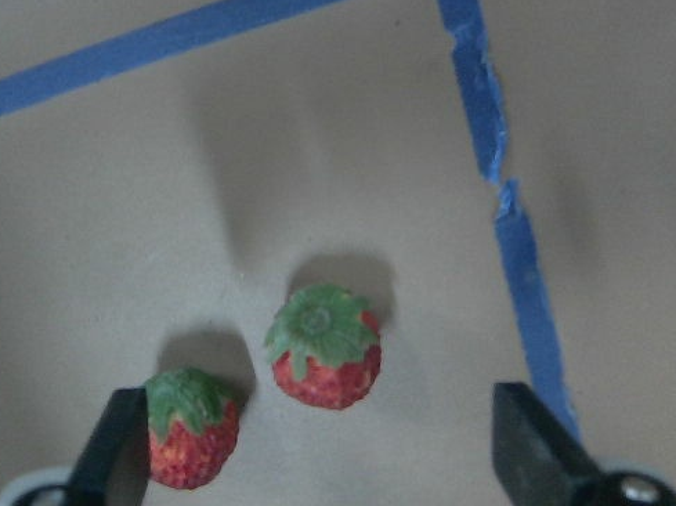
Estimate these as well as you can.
> How much further along its pointing direction must the tool tip go to reach the level of the strawberry seen at (324, 340)? Measure in inches.
About 0.4 inches
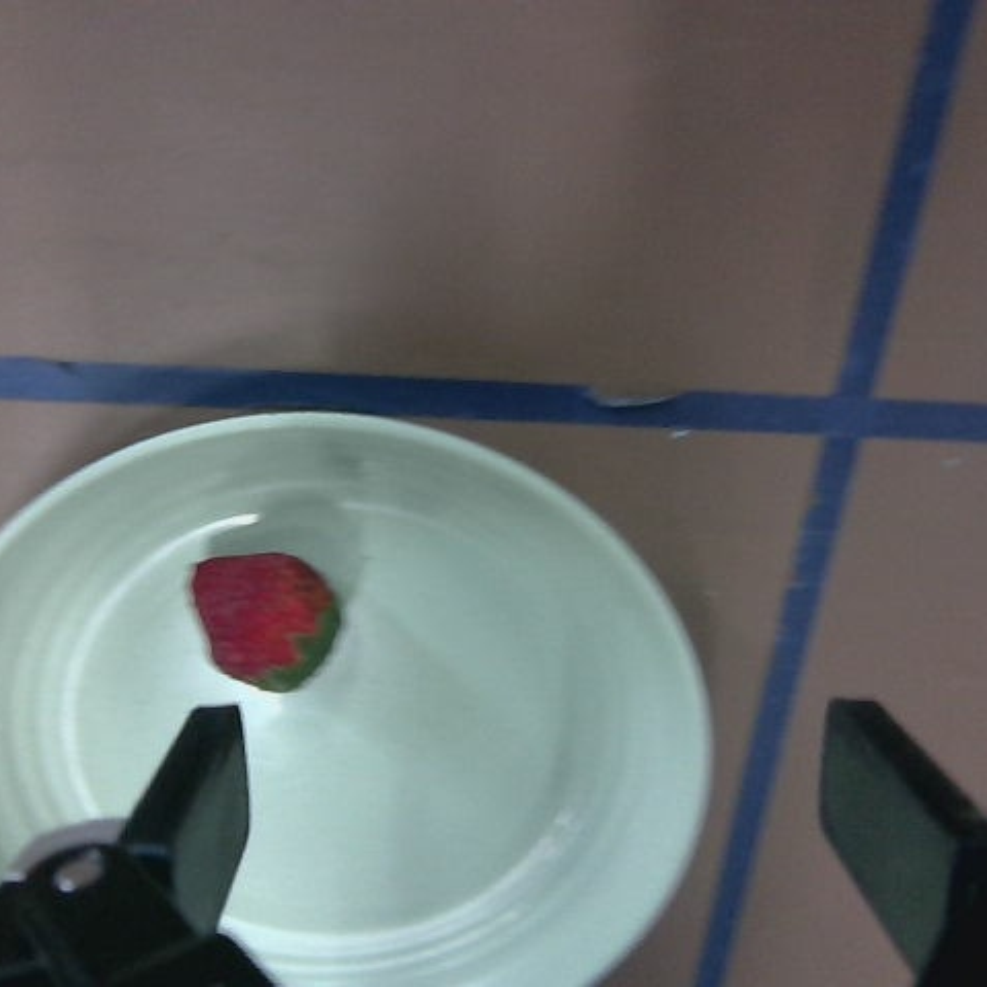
> How much further along its pointing direction must the tool tip go to reach the level of the small red strawberry seen at (270, 615)? Measure in inches.
About 2.7 inches
